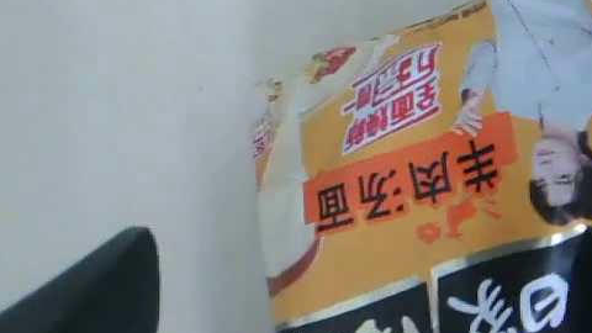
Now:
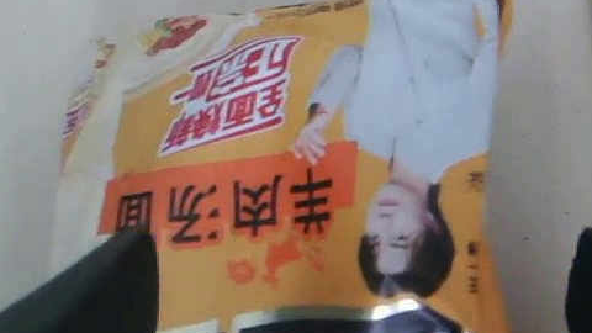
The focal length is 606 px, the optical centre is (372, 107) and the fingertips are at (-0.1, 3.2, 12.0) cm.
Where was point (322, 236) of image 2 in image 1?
[493, 190]
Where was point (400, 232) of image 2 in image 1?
[561, 172]
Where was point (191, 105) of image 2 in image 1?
[360, 112]
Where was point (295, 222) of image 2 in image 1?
[467, 185]
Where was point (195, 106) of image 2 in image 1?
[364, 112]
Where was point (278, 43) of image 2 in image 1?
[422, 51]
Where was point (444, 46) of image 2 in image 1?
[564, 26]
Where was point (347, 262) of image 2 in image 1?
[520, 205]
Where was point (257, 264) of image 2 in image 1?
[440, 224]
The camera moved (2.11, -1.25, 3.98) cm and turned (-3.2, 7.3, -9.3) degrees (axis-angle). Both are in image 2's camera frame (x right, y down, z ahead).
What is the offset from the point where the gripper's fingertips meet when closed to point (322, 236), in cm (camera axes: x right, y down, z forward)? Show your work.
In image 1: (493, 190)
Lens distortion: small
Corrected for the turn = (493, 190) rotated by (3.2, -7.3, 9.3) degrees = (402, 167)
Disparity in x = 402 - 322 = 80 px
Pixels from centre = 402 - 372 = 30 px
Depth = (focal length × move right - pixels from centre × move ahead) / disparity = (606 × 2.11 - 30 × 3.98) / 80 = (1278.66 - 119.4) / 80 = 1159.26 / 80 = 14.5 cm
Right of the camera = (x - centre x) × depth / focal length = (322 - 372) × 14.5 / 606 = -1.2 cm
Down from the camera = (y - centre y) × depth / focal length = (236 - 107) × 14.5 / 606 = 3.1 cm
From the fingertips = (right, down, depth) - fingertips = (-1.2, 3.1, 14.5) - (-0.1, 3.2, 12.0) = (-1.1, -0.1, 2.5) cm
Is that point where the fingertips would close? no
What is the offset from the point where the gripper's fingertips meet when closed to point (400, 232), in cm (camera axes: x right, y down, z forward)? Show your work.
In image 1: (561, 172)
Lens distortion: small
Corrected for the turn = (561, 172) rotated by (3.2, -7.3, 9.3) degrees = (469, 159)
Disparity in y = 159 - 232 = -73 px
Pixels from centre = 159 - 107 = 52 px
Depth = (focal length × move down - pixels from centre × move ahead) / disparity = (606 × (-1.25) - 52 × 3.98) / (-73) = (-757.5 - 206.96) / (-73) = -964.46 / (-73) = 13.2 cm
Right of the camera = (x - centre x) × depth / focal length = (400 - 372) × 13.2 / 606 = 0.6 cm
Down from the camera = (y - centre y) × depth / focal length = (232 - 107) × 13.2 / 606 = 2.7 cm
From the fingertips = (right, down, depth) - fingertips = (0.6, 2.7, 13.2) - (-0.1, 3.2, 12.0) = (0.7, -0.5, 1.2) cm
Is that point where the fingertips would close? maybe
